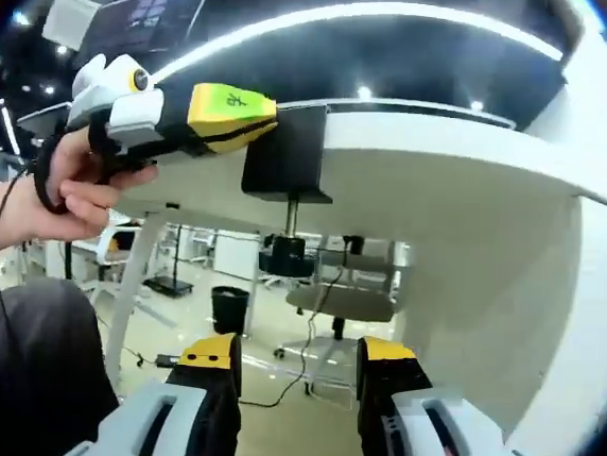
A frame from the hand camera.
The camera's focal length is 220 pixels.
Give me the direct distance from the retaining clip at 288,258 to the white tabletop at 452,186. 125 mm
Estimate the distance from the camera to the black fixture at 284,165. 121 mm
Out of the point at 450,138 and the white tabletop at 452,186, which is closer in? The point at 450,138
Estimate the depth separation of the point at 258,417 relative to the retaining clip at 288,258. 460 mm
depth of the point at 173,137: 106 mm
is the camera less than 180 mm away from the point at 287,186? Yes
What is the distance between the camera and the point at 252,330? 1383 mm
